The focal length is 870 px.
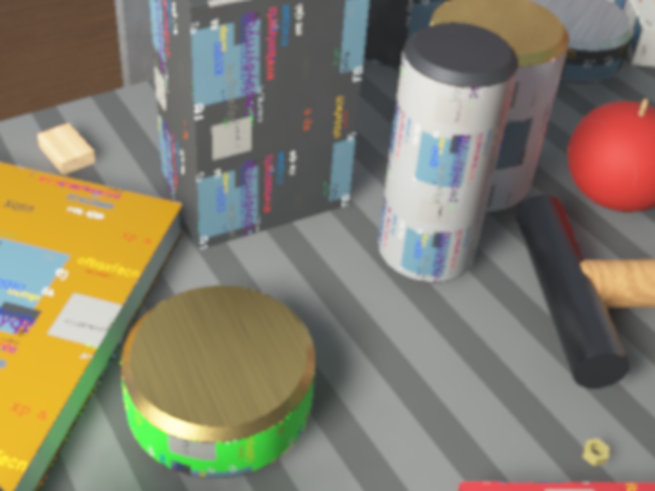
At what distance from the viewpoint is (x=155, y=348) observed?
390mm

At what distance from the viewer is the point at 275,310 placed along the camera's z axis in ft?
1.345

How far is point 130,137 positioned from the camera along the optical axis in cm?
54.9

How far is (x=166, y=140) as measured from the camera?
0.485 metres
